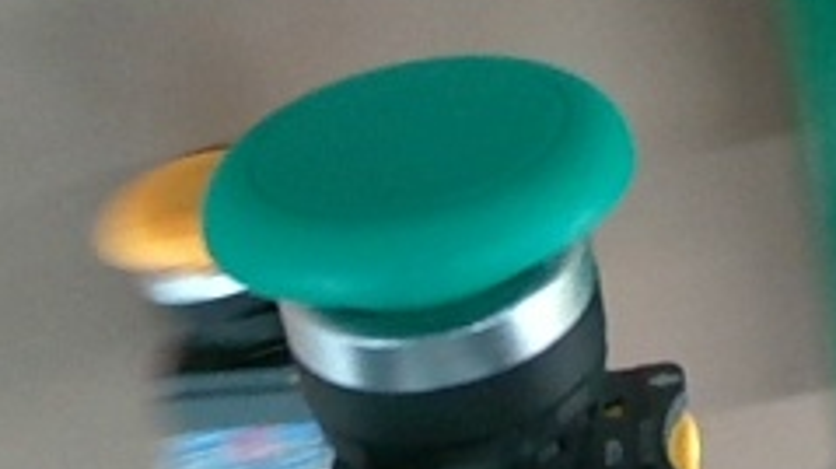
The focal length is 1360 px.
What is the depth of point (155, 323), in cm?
31.5
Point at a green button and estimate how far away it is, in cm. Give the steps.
Pixel: (418, 183)
Edge pixels: (204, 228), (629, 143)
Apparent span = √((629 - 204)² + (228 - 143)²) = 433 px
Actual span ≈ 3.9 cm
Depth = focal length × actual span / apparent span = 1360 × 3.9 / 433 = 12.2 cm
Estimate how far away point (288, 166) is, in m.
0.124
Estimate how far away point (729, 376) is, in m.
0.329
